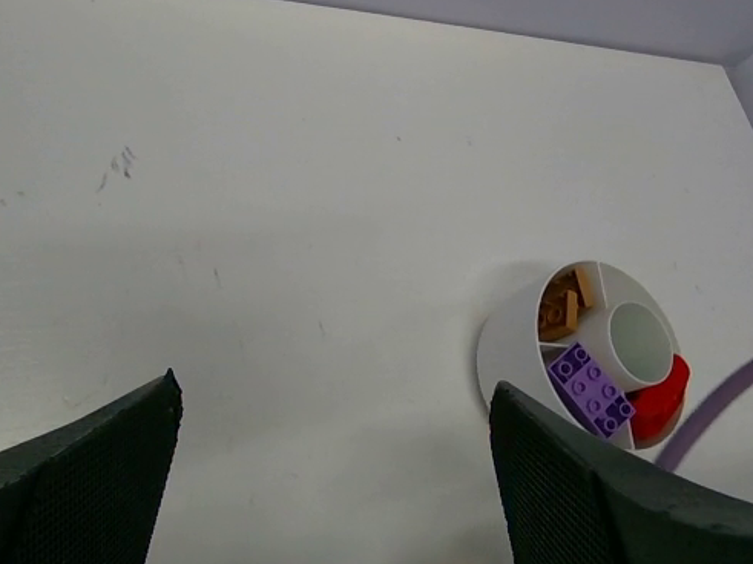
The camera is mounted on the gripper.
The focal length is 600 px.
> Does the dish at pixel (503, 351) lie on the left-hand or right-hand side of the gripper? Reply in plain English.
My answer: right.
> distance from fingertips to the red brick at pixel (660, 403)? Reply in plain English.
approx 14.0 inches
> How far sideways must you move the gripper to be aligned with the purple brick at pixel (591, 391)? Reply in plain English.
I'd say 6.5 inches to the right.
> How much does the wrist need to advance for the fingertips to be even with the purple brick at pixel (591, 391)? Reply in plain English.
That'd be 5.6 inches.
